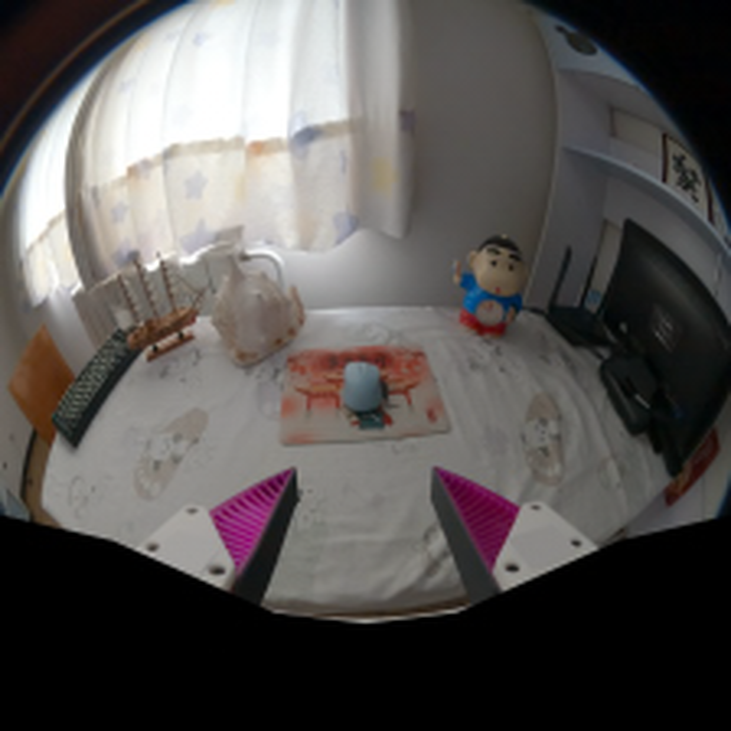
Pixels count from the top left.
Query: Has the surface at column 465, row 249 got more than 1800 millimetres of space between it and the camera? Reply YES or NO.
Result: NO.
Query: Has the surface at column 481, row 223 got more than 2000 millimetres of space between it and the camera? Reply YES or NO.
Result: NO.
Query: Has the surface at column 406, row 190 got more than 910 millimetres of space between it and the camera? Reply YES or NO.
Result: NO.
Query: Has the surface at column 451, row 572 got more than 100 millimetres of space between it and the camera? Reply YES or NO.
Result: YES.
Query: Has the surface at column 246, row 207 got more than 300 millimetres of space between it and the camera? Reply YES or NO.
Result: YES.
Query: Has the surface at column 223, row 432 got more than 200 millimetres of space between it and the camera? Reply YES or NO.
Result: YES.
